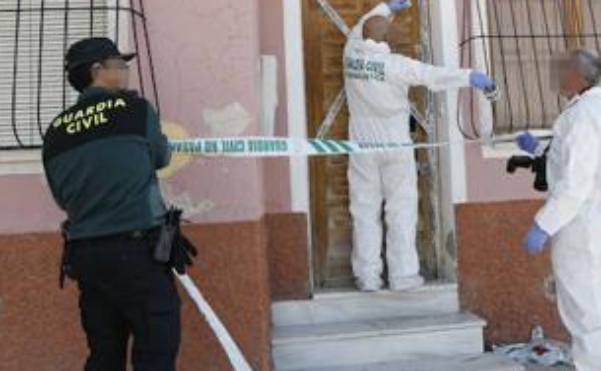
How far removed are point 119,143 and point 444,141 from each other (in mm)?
2766

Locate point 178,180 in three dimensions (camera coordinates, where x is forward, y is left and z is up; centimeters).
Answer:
(387, 69, 3)

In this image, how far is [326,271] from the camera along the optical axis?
5111mm

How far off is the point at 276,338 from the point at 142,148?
6.07 ft

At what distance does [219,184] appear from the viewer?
3871 millimetres

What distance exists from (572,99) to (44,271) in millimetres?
3042

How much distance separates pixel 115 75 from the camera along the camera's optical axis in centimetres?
293

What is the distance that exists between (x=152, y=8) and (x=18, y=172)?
1200 millimetres

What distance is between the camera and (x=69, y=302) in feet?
12.7

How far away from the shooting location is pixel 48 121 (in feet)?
13.7

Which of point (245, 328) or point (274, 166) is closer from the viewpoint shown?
point (245, 328)

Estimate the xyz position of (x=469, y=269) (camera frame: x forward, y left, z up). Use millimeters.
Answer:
(4657, -1208, -594)

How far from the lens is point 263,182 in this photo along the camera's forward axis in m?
4.35

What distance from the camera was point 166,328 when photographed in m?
2.80

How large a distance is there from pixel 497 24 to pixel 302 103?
5.76 feet

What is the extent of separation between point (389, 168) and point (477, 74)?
87cm

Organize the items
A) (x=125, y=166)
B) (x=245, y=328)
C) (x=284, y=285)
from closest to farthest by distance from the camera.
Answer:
(x=125, y=166)
(x=245, y=328)
(x=284, y=285)

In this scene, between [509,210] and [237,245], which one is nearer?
[237,245]

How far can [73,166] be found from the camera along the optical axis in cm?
277

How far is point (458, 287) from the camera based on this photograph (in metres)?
4.63

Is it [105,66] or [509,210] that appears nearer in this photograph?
[105,66]

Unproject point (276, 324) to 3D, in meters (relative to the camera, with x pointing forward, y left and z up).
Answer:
(4.46, 0.15, -0.92)

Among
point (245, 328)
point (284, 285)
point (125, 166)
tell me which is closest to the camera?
point (125, 166)
